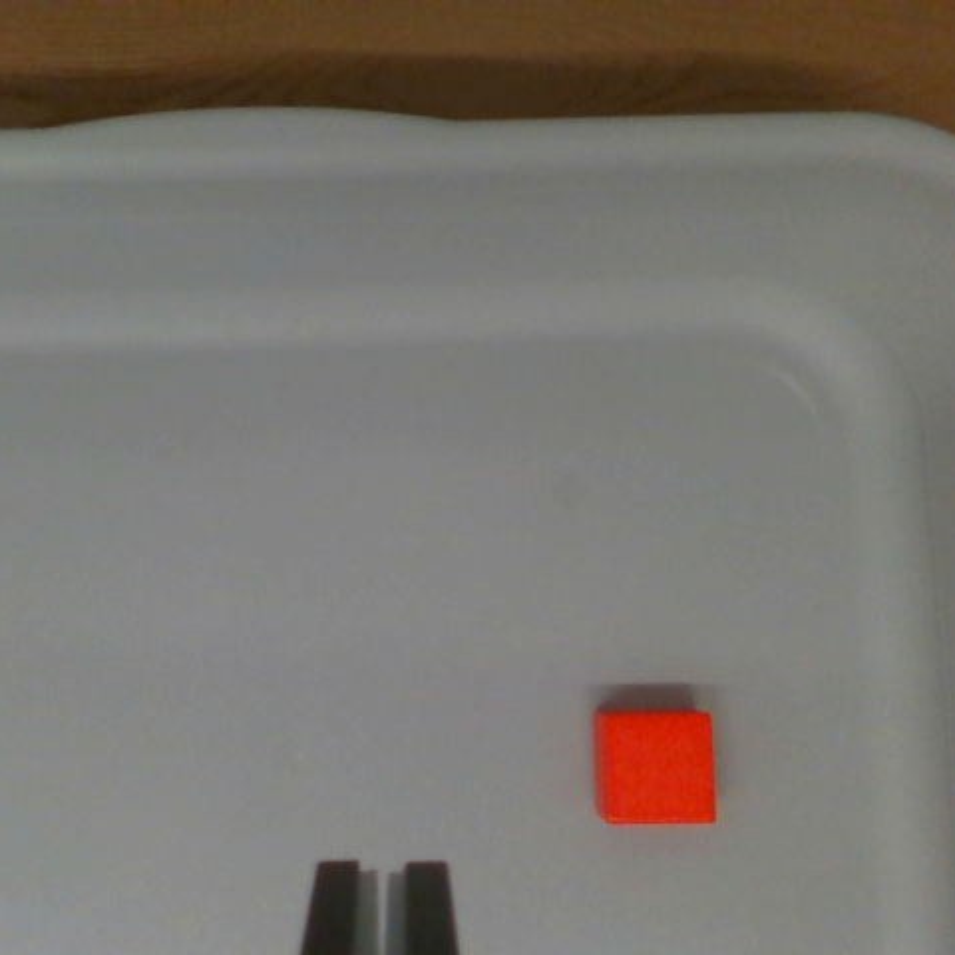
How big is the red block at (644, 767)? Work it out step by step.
True span ≈ 4.7 cm
Edges: (597, 767), (713, 767)
Apparent span = 713 − 597 = 116 px
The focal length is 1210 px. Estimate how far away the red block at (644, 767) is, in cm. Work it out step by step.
Distance = focal length × true span ÷ apparent span = 1210 × 4.7 ÷ 116 = 49.0 cm
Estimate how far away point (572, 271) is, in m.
0.520
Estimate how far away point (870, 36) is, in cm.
54.7
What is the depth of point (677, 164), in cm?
42.3
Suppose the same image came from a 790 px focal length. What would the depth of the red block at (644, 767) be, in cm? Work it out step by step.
Distance = focal length × true span ÷ apparent span = 790 × 4.7 ÷ 116 = 32.0 cm
